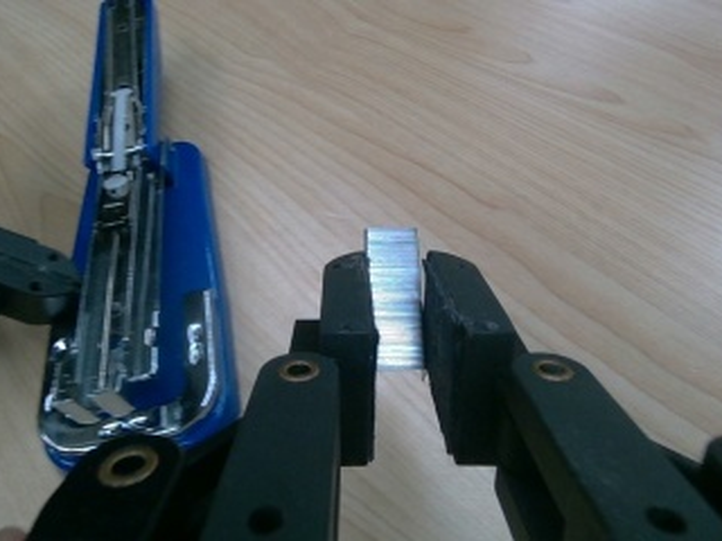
Judging by eye, the point at (x=298, y=282) is 182 mm from the camera.
A string stretched from the point at (x=251, y=251) to the stapler @ (x=147, y=294) would measure 49 mm.
The picture puts the stapler @ (x=147, y=294) at a depth of 151 mm.
The camera depth at the point at (x=592, y=32) is 264 mm.
